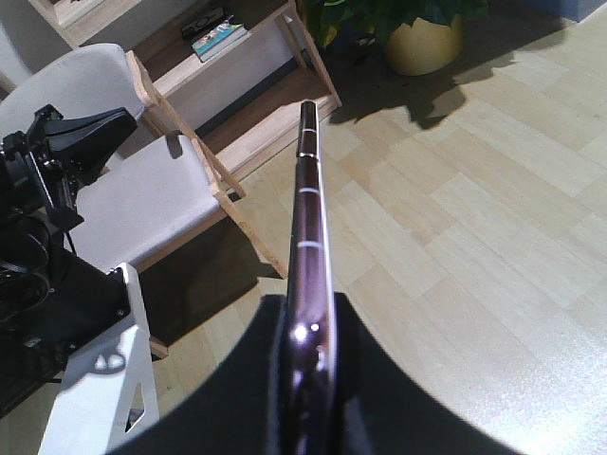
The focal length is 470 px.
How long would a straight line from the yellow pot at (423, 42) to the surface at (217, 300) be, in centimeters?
I get 113.3 cm.
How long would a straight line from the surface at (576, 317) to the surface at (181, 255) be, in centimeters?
I get 126.8 cm.
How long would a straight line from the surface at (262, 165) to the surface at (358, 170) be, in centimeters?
I get 42.5 cm.
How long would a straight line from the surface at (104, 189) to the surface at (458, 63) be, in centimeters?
I get 130.2 cm.
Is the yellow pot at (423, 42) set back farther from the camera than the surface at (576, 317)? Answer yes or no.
yes
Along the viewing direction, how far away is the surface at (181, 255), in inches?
Around 68.8 in.
